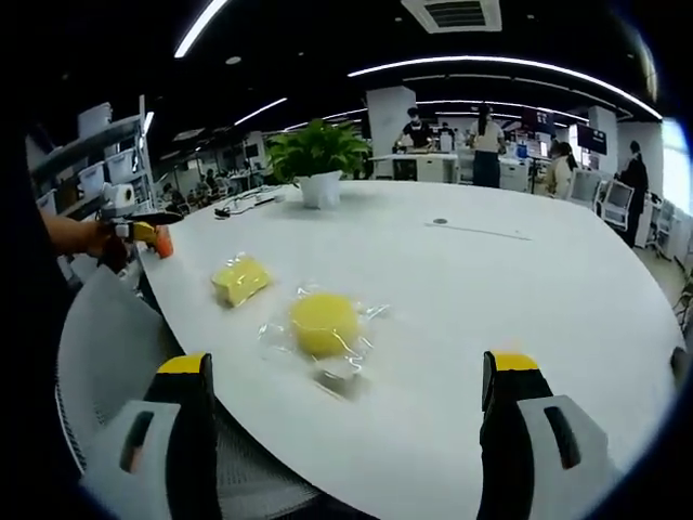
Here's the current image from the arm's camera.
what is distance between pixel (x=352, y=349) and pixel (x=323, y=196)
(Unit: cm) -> 64.5 centimeters
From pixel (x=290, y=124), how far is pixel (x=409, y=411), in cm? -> 657.7 centimeters
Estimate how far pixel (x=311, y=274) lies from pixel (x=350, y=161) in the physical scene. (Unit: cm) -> 52.4 centimeters
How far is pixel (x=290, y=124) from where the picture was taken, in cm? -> 532.6 centimeters
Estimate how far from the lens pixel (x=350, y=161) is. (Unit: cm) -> 77.6 centimeters
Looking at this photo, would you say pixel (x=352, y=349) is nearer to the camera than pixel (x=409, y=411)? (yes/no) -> no
